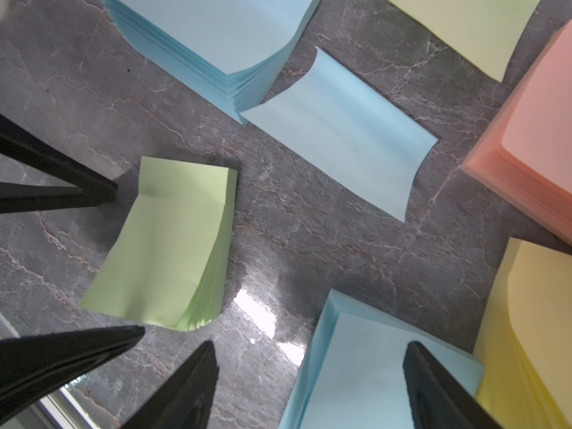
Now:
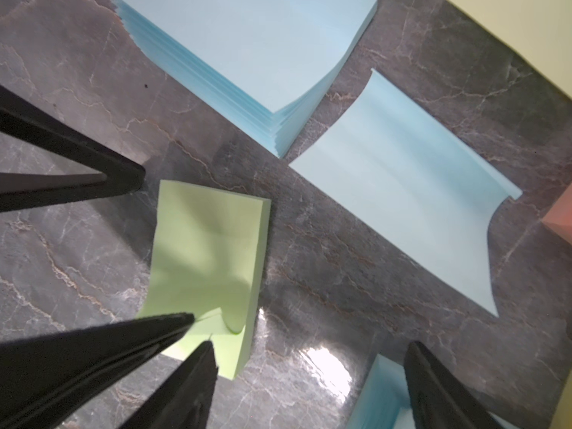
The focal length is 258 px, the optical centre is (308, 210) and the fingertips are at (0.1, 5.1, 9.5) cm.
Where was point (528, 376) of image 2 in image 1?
[456, 299]
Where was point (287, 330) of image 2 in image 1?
[253, 274]
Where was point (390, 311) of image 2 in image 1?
[340, 251]
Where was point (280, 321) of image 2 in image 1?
[247, 267]
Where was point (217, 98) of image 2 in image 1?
[185, 70]
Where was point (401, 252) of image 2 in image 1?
[348, 198]
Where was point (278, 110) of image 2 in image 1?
[233, 73]
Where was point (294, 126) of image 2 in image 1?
[254, 96]
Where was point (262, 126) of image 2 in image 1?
[221, 89]
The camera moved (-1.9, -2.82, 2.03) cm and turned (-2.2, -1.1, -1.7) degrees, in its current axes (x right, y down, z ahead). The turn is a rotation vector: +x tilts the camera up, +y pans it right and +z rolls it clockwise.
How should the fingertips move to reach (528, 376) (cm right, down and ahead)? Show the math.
In image 1: (456, 299)
Lens distortion: small
Corrected for the turn = (456, 299) rotated by (2.2, 1.1, 1.7) degrees = (458, 293)
Parallax in y = 293 - 376 = -83 px
Pixels from centre = 293 - 210 = 83 px
Depth = (focal length * move down - pixels from centre * move ahead) / parallax = (258 * (-2.82) - 83 * 2.03) / (-83) = (-727.56 - 168.49) / (-83) = -896.05 / (-83) = 10.8 cm
Right of the camera: about 9.2 cm
Down from the camera: about 6.5 cm
Offset = (right, down, depth) - fingertips = (9.2, 6.5, 10.8) - (0.1, 5.1, 9.5) = (9.1, 1.4, 1.3) cm
Between the fingers? no
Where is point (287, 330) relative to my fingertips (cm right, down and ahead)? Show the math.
In image 1: (253, 274)
Lens distortion: small
Corrected for the turn = (253, 274) rotated by (2.2, 1.1, 1.7) degrees = (257, 262)
Parallax in y = 262 - 330 = -68 px
Pixels from centre = 262 - 210 = 52 px
Depth = (focal length * move down - pixels from centre * move ahead) / parallax = (258 * (-2.82) - 52 * 2.03) / (-68) = (-727.56 - 105.56) / (-68) = -833.12 / (-68) = 12.3 cm
Right of the camera: about -1.0 cm
Down from the camera: about 5.4 cm
Offset = (right, down, depth) - fingertips = (-1.0, 5.4, 12.3) - (0.1, 5.1, 9.5) = (-1.1, 0.3, 2.8) cm
Between the fingers? no
